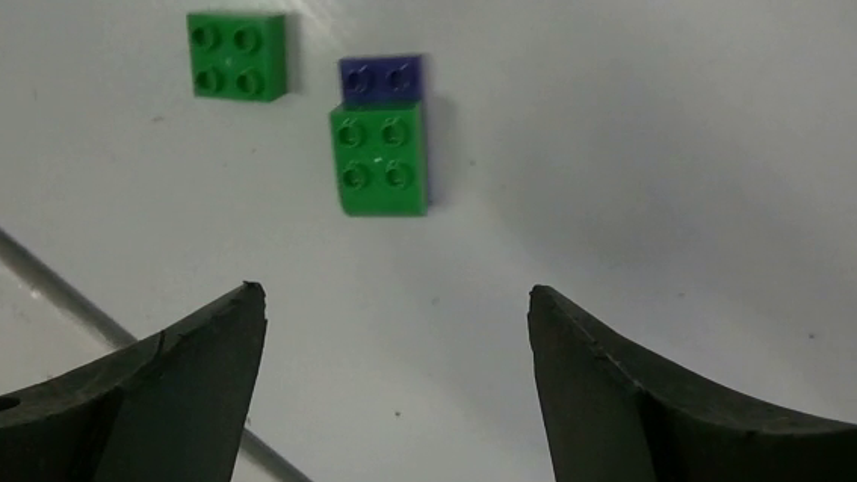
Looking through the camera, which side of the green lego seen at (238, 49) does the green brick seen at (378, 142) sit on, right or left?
Right
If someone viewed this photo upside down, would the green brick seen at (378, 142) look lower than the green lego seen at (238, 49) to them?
No
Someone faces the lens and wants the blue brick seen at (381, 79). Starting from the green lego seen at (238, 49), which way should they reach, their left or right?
Left
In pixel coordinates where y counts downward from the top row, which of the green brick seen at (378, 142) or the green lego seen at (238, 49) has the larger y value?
The green brick
